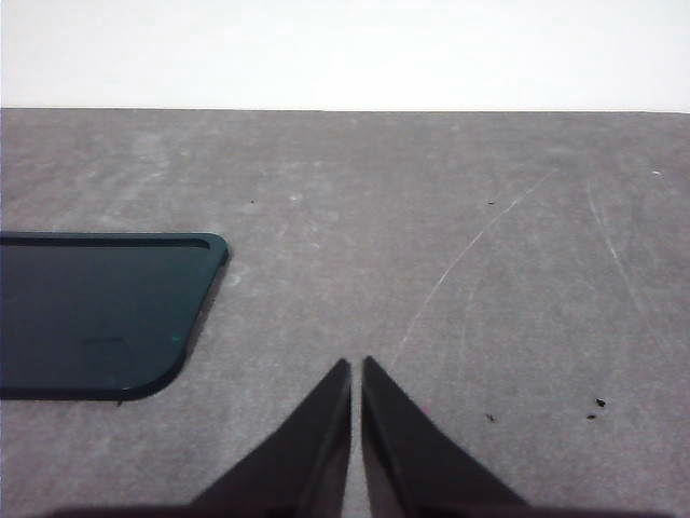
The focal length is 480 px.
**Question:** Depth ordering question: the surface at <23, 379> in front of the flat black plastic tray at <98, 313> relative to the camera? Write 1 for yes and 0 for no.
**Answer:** 1

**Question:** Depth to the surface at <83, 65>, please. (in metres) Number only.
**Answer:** 0.661

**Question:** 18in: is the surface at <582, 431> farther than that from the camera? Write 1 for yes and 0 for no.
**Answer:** 0

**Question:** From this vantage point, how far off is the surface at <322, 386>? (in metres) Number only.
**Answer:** 0.105

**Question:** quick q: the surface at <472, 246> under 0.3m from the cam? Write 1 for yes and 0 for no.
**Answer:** 0

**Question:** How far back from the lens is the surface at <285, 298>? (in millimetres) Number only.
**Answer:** 335

